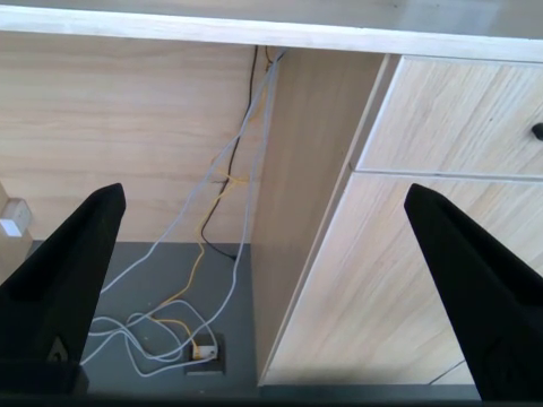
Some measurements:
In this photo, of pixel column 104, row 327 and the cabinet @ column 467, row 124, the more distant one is pixel column 104, row 327.
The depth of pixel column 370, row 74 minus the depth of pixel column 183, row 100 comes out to -21.0 inches.
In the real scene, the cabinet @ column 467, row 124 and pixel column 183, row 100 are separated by 27.6 inches, point to point.
